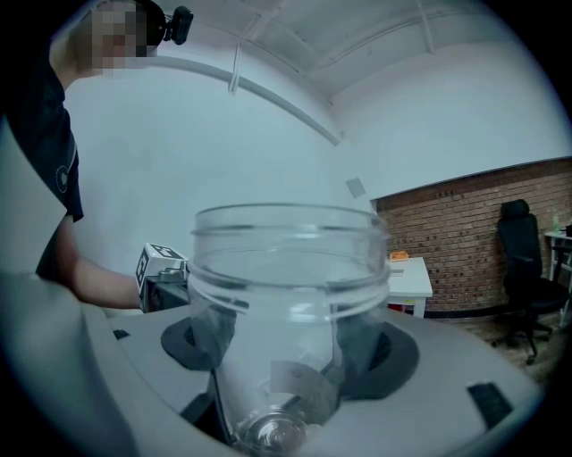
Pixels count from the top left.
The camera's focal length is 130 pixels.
How much farther from the camera is the spot at x=410, y=206 than the spot at x=229, y=127?
Answer:
Around 19.3 inches deeper.
How far back from the lens is the spot at x=307, y=201?
Answer:
Close to 34.5 inches.
Less than 40 inches between the lens and the spot at x=174, y=231? Yes or no?
Answer:
yes
Camera-to-spot at x=219, y=166 range?
Answer:
About 21.2 inches from the camera.
Length of the straight line joining the spot at x=229, y=127 and the spot at x=357, y=173?
Answer:
46.8 inches
Are the camera and the spot at x=357, y=173 more than 40 inches apart? Yes or no?
Answer:
yes
Give me the depth of the spot at x=313, y=108.
Answer:
41.6 inches.
What is the true 3D distance from the spot at x=307, y=201 to the spot at x=174, y=231?
Answer:
My estimate is 29.4 inches.
